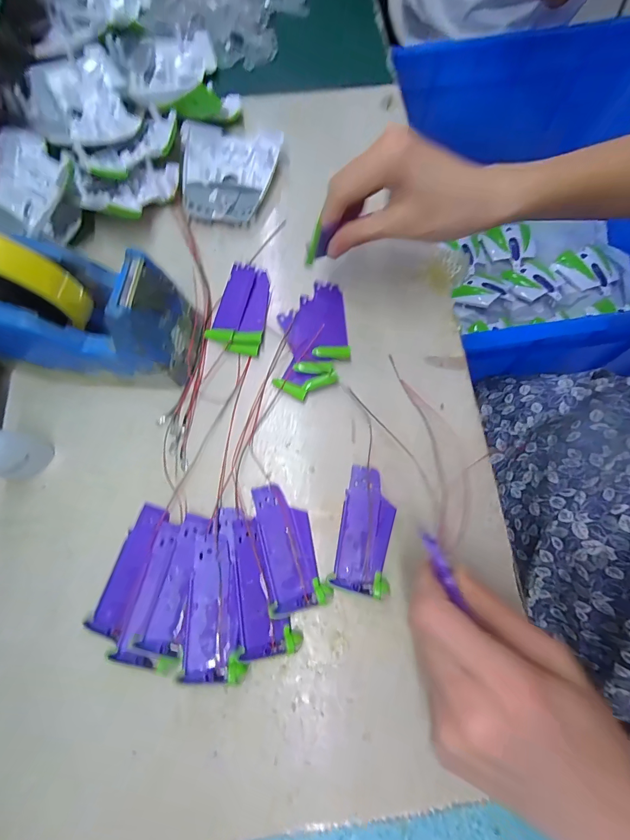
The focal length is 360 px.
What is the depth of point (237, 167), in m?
0.34
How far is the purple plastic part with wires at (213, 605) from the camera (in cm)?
24.4
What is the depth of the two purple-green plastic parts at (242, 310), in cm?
32.0
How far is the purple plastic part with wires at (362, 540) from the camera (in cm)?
26.5
